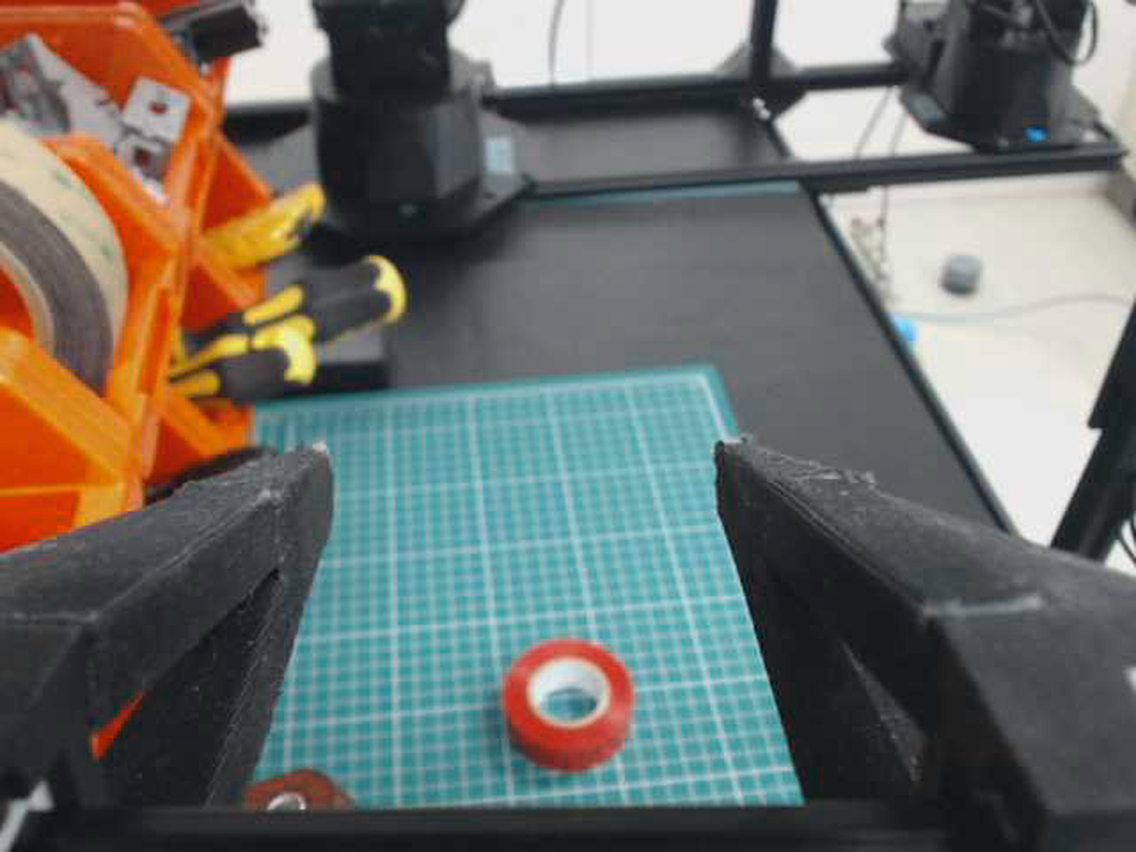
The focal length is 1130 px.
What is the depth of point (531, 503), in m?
0.646
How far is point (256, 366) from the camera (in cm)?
45.6
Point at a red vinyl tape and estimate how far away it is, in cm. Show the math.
Position in the image: (565, 664)
Edges: (568, 639), (568, 771)
Span in the image = 771 − 639 = 132 px
Actual span ≈ 6.2 cm
Distance = focal length × actual span ÷ span in the image = 1130 × 6.2 ÷ 132 = 53.1 cm
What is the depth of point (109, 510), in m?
0.290
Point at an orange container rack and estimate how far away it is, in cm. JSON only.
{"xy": [80, 451], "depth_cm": 28.8}
